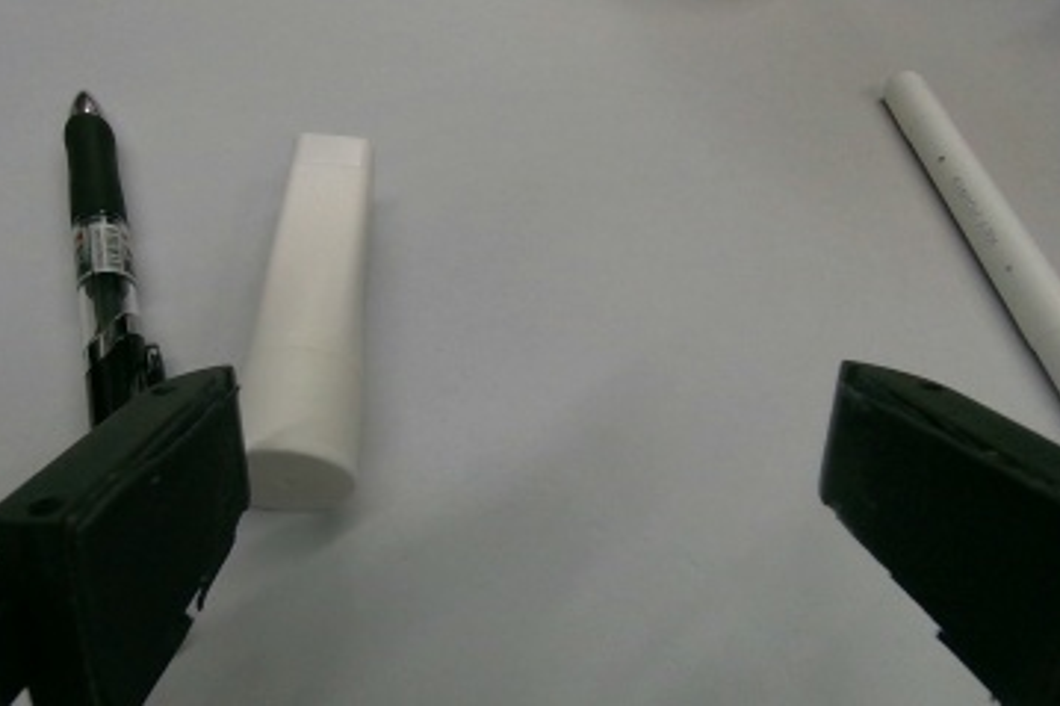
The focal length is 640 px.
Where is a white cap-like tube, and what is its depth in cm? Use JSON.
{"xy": [311, 320], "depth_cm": 12.5}
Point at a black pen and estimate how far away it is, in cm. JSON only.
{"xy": [95, 231], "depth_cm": 14.4}
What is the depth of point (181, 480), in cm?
7.0
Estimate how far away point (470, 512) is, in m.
0.129
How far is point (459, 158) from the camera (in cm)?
19.1
